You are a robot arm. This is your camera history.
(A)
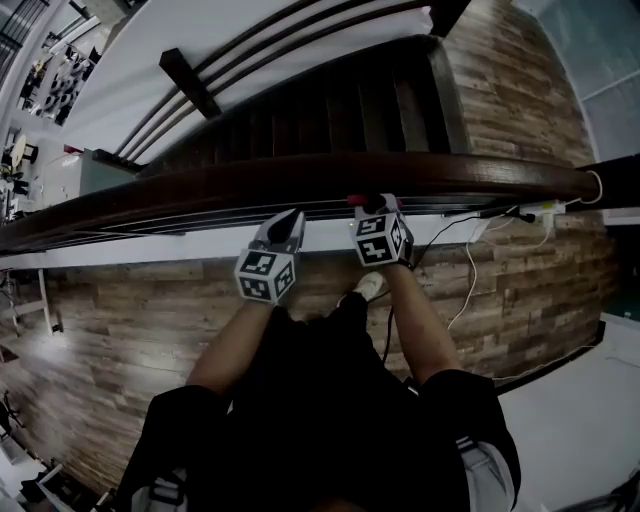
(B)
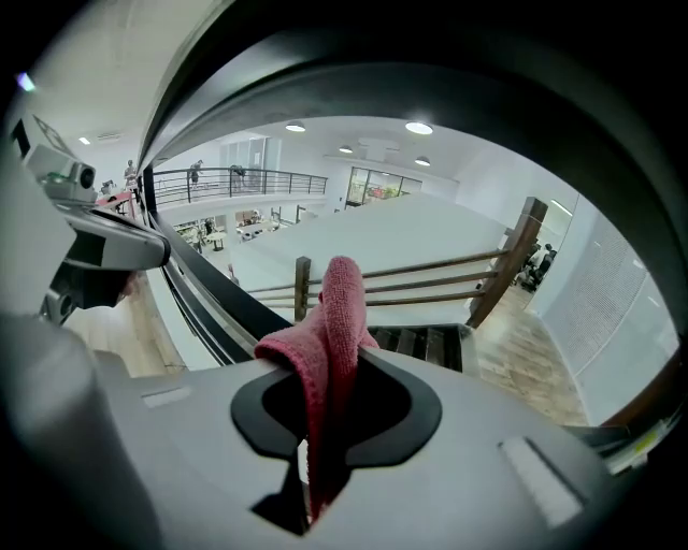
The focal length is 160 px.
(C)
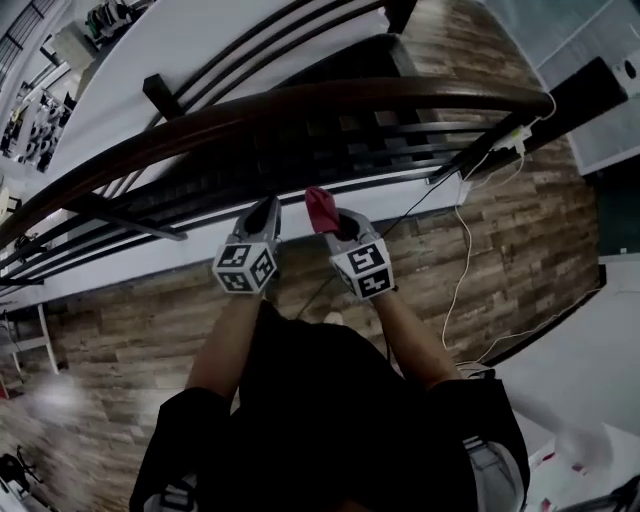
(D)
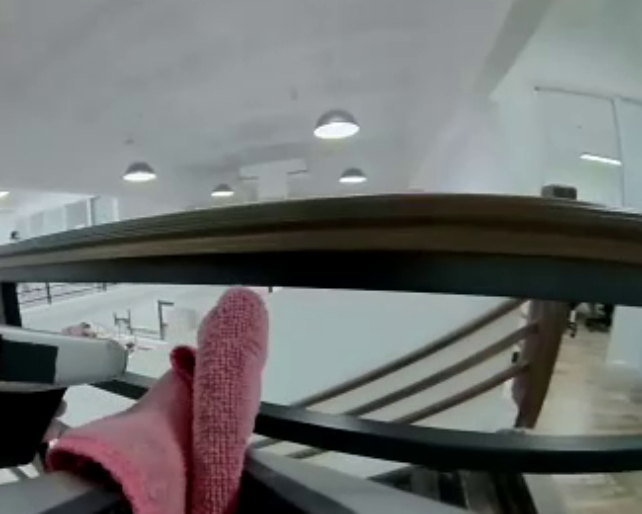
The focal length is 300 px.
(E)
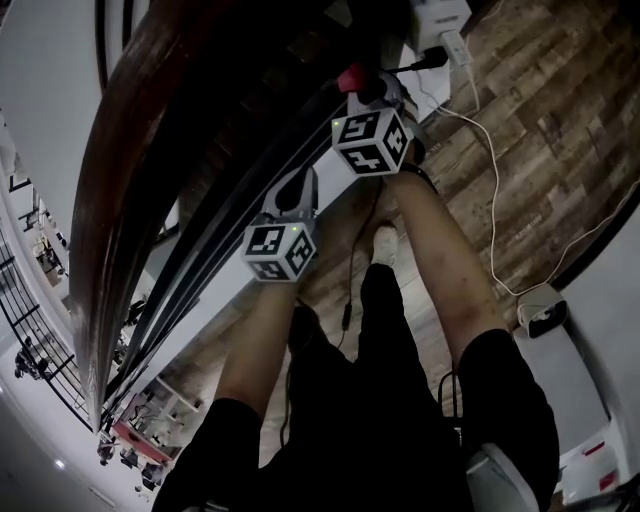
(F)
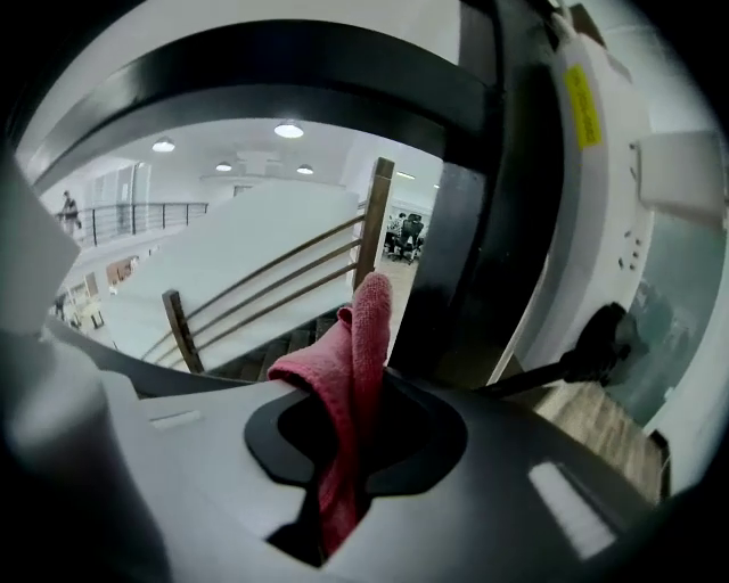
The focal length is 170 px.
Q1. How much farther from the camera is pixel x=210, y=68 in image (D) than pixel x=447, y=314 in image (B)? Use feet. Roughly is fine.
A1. 7

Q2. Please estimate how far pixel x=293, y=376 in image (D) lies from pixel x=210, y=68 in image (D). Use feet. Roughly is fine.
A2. 13

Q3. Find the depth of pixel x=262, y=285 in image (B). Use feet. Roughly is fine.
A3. 9

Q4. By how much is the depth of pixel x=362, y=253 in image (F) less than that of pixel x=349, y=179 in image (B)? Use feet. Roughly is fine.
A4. 18

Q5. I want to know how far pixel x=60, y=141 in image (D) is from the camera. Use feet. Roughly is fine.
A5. 11

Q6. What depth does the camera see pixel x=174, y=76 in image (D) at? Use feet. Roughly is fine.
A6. 12

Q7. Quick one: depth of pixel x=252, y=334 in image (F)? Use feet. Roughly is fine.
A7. 5

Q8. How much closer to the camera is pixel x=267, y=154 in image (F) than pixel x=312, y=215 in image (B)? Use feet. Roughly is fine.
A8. 13

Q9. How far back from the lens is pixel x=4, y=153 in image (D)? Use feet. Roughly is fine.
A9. 9

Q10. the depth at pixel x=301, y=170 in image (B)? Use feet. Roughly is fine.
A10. 19

